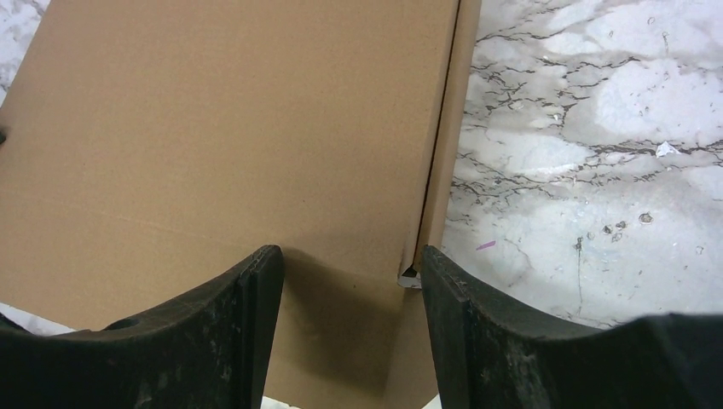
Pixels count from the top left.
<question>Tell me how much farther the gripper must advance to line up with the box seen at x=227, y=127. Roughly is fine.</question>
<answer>0.06 metres</answer>
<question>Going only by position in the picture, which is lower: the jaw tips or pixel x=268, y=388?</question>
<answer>pixel x=268, y=388</answer>
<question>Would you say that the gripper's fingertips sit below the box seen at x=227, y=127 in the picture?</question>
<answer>yes</answer>
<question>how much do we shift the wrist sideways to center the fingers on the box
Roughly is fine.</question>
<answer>left by 0.06 metres</answer>
